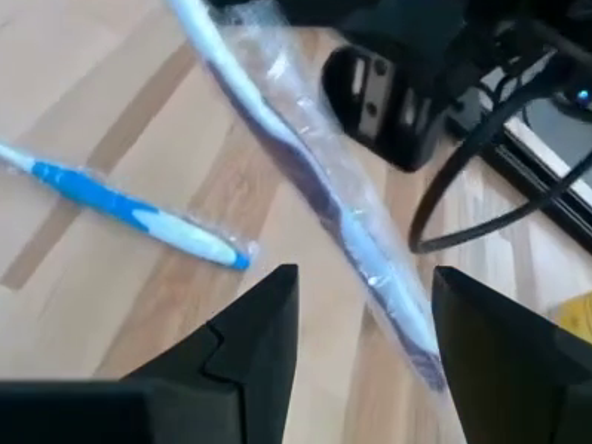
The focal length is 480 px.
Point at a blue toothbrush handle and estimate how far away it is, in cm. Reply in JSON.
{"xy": [166, 227], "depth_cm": 24.9}
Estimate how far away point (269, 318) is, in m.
0.08
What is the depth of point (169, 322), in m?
0.23
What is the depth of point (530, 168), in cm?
61.1
